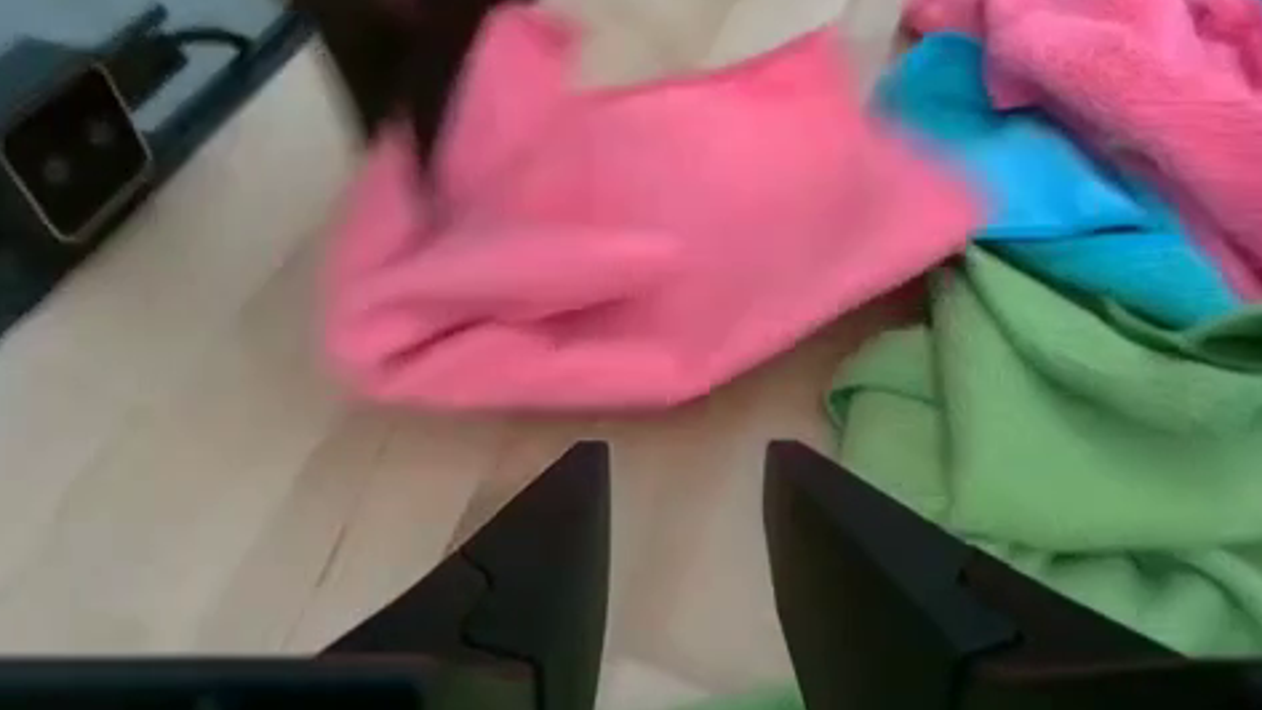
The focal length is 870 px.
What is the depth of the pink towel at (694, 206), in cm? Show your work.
Physical size ~ 16.9 cm
Endpoints: (345, 206), (975, 206)
Apparent size = 975 - 345 = 630 px
Depth = focal length * physical size / apparent size = 870 * 16.9 / 630 = 23.3 cm
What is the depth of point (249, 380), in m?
0.250
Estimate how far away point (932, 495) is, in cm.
20.5
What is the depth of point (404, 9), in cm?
21.1
